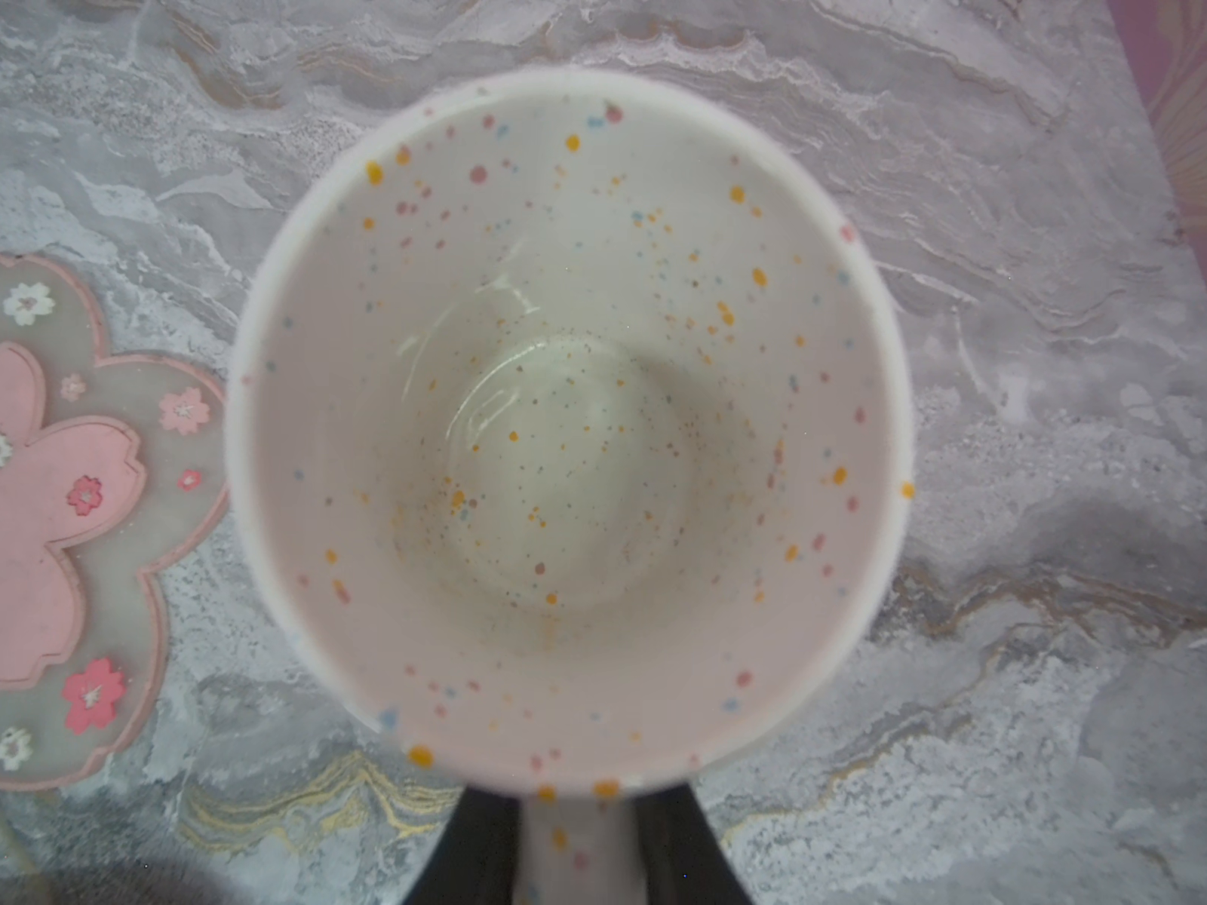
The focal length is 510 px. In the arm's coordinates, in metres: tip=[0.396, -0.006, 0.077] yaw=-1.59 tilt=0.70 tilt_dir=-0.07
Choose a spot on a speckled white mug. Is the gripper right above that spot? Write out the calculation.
Speckled white mug: at (568, 431)
Spot straight below the gripper: (559, 669)
Gap right in the picture ≈ 0.003 m
Gap up in the picture ≈ 0.066 m
Picture right, in the arm's axes = (cos(yaw), sin(yaw)) = (cos(-1.59), sin(-1.59)) = (-0.019, -1.000)
Picture up, in the arm's axes = (-sin(yaw), cos(yaw)) = (1.000, -0.019)
Move = gap right · picture right + gap up · picture up = 0.003 · (-0.019, -1.000) + 0.066 · (1.000, -0.019) = (0.066, -0.004) m
Target = tip + move = (0.396, -0.006) + (0.066, -0.004) = (0.462, -0.010) m
Distance to move = √(0.066² + (-0.004)²) = 0.066 m
Lined up (within 0.02 m)? 0.066 ≥ 0.02, so no
